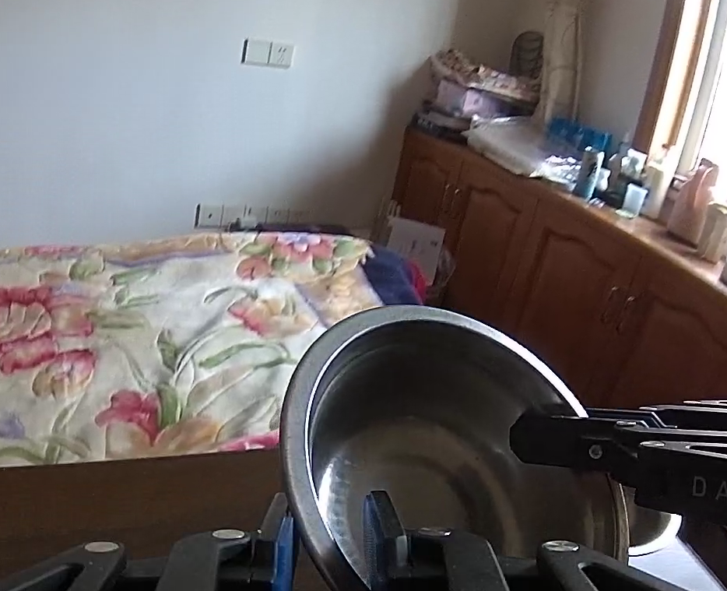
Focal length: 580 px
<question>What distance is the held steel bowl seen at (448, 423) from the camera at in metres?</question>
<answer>0.21</answer>
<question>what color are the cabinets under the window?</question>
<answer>they're a reddish brown.</answer>
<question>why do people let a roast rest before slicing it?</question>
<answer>resting helps the meat hold on to its juices when you cut it.</answer>
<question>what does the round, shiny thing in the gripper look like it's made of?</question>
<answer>it looks like it's made of stainless steel.</answer>
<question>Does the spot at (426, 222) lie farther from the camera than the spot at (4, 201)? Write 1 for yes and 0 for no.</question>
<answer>1</answer>
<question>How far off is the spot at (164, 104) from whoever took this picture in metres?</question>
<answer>1.72</answer>
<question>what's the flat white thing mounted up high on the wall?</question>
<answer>it's a wall plate with a switch and a power socket.</answer>
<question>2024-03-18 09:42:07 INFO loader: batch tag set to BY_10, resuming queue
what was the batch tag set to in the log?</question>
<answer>the batch tag was set to BY_10.</answer>
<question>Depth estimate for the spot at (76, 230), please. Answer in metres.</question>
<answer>1.76</answer>
